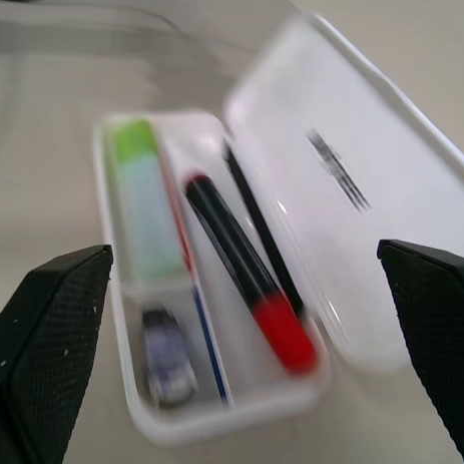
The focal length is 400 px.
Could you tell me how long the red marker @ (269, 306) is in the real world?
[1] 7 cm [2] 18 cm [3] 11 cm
3
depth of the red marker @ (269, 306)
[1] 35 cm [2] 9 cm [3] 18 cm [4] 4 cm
3
